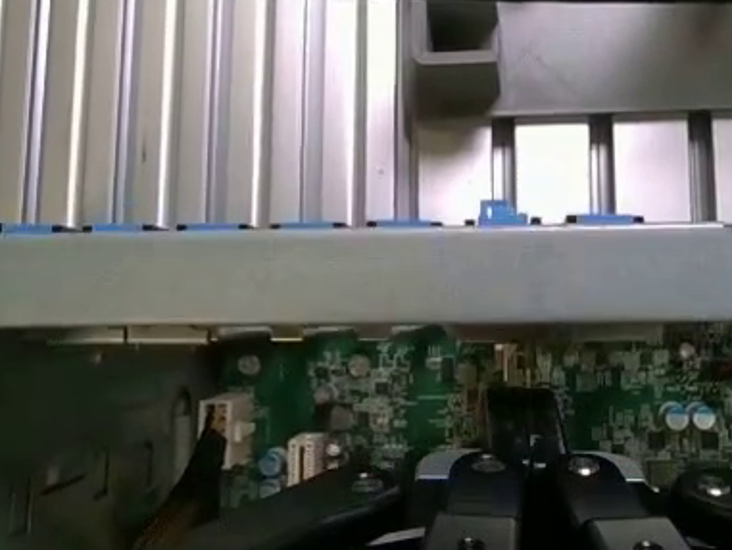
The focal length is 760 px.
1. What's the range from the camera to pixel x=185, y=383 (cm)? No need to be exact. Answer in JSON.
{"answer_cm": 29}
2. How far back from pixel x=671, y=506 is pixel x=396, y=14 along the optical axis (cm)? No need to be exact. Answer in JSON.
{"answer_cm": 20}
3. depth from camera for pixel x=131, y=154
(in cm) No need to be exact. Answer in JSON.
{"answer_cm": 33}
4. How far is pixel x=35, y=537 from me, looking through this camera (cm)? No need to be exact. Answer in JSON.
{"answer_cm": 20}
